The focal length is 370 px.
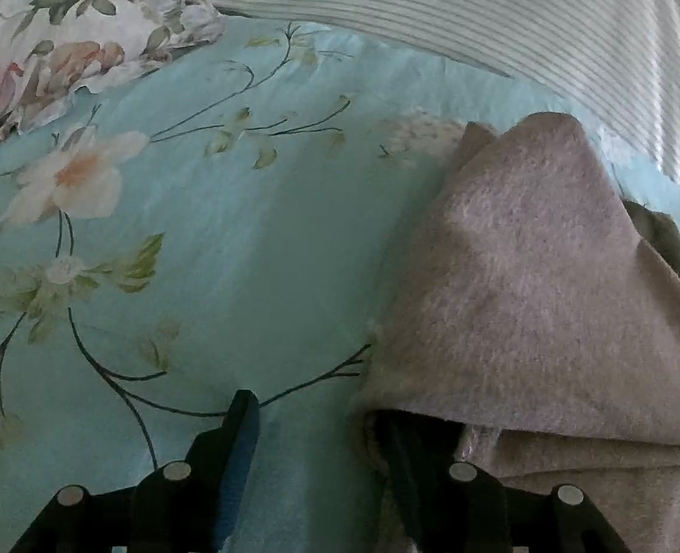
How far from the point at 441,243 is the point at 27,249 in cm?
19.7

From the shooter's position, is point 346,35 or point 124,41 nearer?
point 124,41

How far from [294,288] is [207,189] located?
76 millimetres

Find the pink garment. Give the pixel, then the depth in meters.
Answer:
(555, 287), 0.130 meters

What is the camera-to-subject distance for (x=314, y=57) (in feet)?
0.92

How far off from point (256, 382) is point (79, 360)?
0.07m

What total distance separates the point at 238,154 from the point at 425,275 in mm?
133

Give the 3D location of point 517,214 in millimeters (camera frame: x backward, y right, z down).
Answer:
(-144, 76, -27)

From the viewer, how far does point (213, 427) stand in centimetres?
11.3

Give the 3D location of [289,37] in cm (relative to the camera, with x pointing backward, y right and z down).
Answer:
(-30.0, -4.4, -22.8)

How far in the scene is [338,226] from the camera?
0.585ft

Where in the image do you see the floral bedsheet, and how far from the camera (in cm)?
[145, 262], 14.9 cm

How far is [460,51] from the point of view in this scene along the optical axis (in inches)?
12.61

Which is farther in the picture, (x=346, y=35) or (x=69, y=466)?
(x=346, y=35)

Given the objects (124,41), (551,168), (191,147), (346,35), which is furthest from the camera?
(346,35)

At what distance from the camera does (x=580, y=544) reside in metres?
0.05

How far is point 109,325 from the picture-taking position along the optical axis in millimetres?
128

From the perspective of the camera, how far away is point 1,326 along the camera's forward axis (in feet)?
0.37

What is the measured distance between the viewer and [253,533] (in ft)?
0.31
